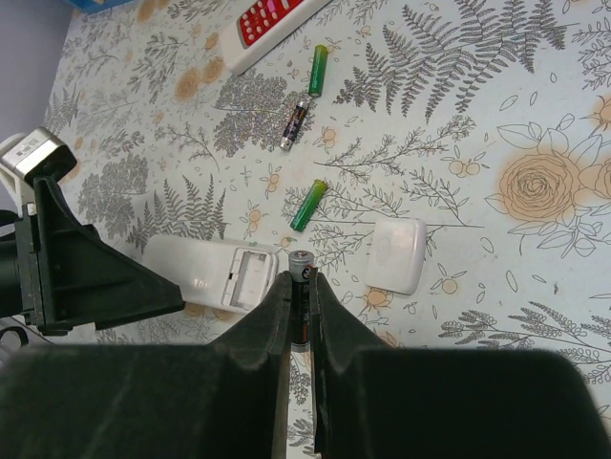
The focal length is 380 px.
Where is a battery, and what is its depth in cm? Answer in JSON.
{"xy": [319, 66], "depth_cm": 31.0}
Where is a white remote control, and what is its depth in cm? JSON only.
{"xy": [270, 19], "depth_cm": 34.1}
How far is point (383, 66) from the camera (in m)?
0.287
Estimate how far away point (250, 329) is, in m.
0.089
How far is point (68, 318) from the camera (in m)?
0.238
